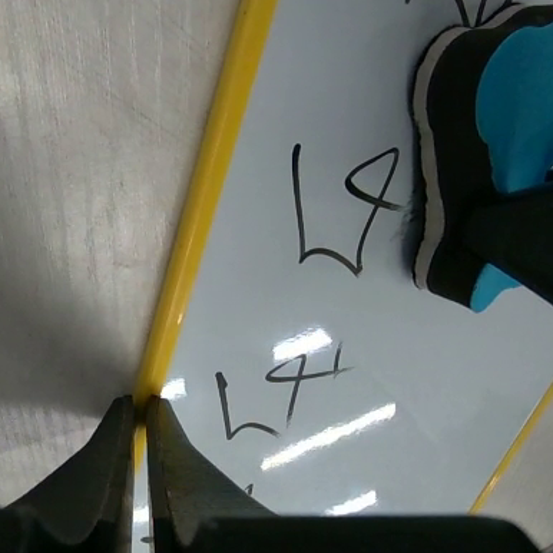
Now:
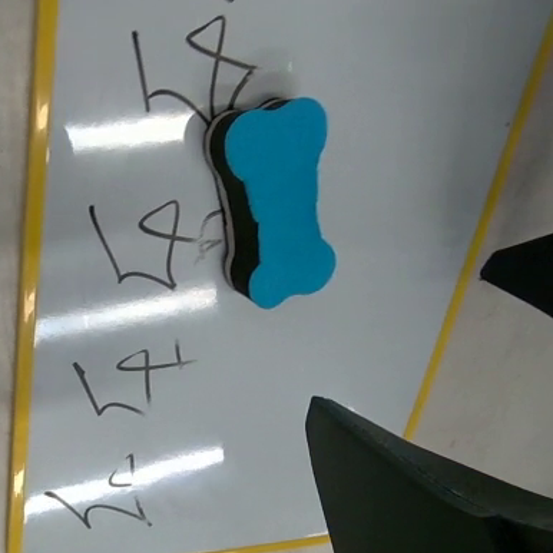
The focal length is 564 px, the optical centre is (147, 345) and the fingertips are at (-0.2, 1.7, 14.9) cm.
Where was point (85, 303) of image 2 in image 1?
[255, 286]
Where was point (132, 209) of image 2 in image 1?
[342, 160]
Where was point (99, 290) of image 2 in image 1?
[276, 269]
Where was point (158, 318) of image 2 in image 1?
[329, 314]
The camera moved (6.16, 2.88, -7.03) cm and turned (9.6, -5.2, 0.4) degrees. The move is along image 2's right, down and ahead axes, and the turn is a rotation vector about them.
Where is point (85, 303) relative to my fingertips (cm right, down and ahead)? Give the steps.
In image 1: (255, 286)
Lens distortion: small
Without the rotation = (255, 286) rotated by (-9.6, 5.2, -0.4) degrees = (309, 380)
Shift in x = 309 - 85 = 224 px
Pixels from centre = 309 - 147 = 162 px
Depth = (focal length * move right - pixels from centre * move ahead) / shift = (564 * 6.16 - 162 * (-7.03)) / 224 = (3474.24 - (-1138.86)) / 224 = 4613.1 / 224 = 20.6 cm
Right of the camera = (x - centre x) * depth / focal length = (85 - 147) * 20.6 / 564 = -2.3 cm
Down from the camera = (y - centre y) * depth / focal length = (303 - 345) * 20.6 / 564 = -1.5 cm
Offset = (right, down, depth) - fingertips = (-2.3, -1.5, 20.6) - (-0.2, 1.7, 14.9) = (-2.1, -3.2, 5.7) cm
Between the fingers? no
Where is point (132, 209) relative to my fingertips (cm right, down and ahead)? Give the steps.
In image 1: (342, 160)
Lens distortion: small
Without the rotation = (342, 160) rotated by (-9.6, 5.2, -0.4) degrees = (391, 254)
Shift in x = 391 - 132 = 259 px
Pixels from centre = 391 - 147 = 244 px
Depth = (focal length * move right - pixels from centre * move ahead) / shift = (564 * 6.16 - 244 * (-7.03)) / 259 = (3474.24 - (-1715.32)) / 259 = 5189.56 / 259 = 20.0 cm
Right of the camera = (x - centre x) * depth / focal length = (132 - 147) * 20.0 / 564 = -0.5 cm
Down from the camera = (y - centre y) * depth / focal length = (209 - 345) * 20.0 / 564 = -4.8 cm
Offset = (right, down, depth) - fingertips = (-0.5, -4.8, 20.0) - (-0.2, 1.7, 14.9) = (-0.3, -6.5, 5.1) cm
Between the fingers? no
